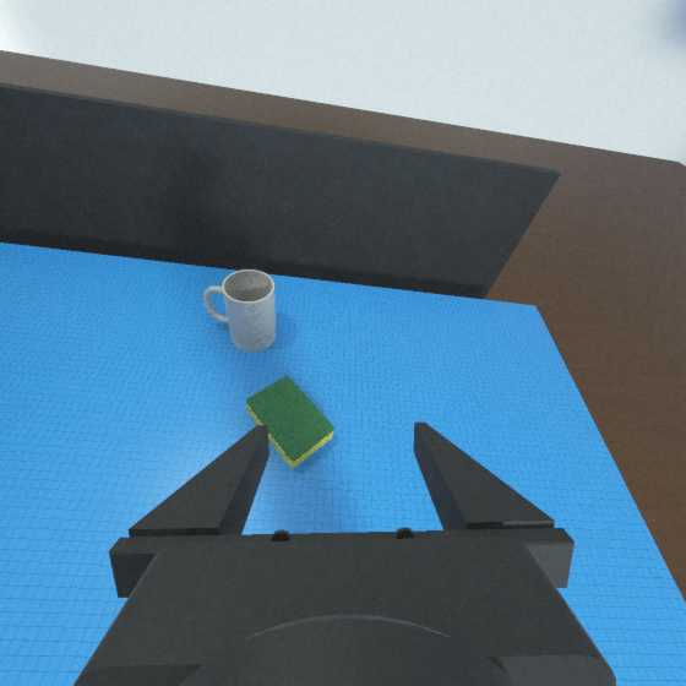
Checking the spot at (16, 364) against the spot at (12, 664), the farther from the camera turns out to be the spot at (16, 364).
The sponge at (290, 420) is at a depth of 44 centimetres.
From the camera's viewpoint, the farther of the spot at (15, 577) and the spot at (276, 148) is the spot at (276, 148).
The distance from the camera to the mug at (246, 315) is 47 centimetres.
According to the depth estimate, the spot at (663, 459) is 144 centimetres from the camera.
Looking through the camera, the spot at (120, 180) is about 72 centimetres away.
